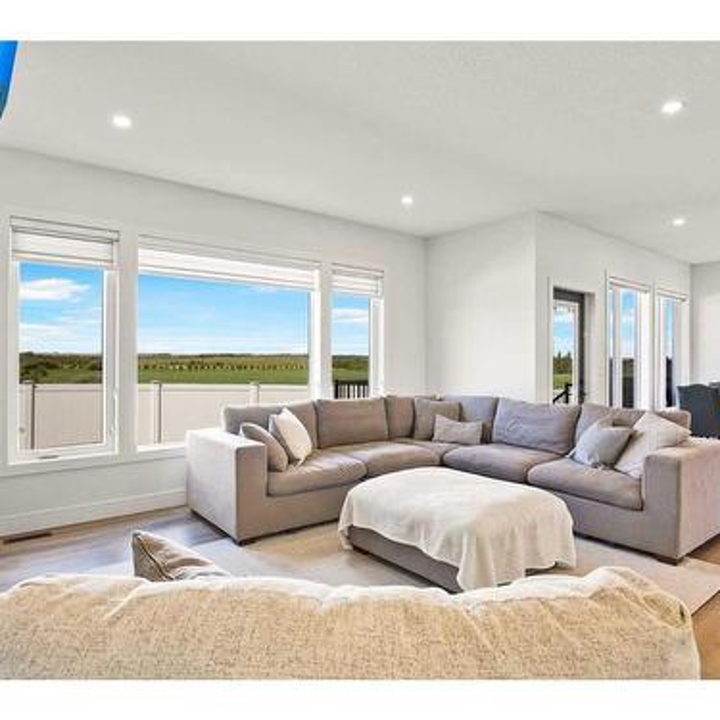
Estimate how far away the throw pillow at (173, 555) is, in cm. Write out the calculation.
Edge pixels: (131, 539), (229, 575)
Real span ~ 21.7 cm
Apparent span = sqrt((229 - 131)**2 + (575 - 539)**2) = 104 px
Focal length ~ 490 px
Depth = focal length * real span / apparent span = 490 * 21.7 / 104 = 102.2 cm
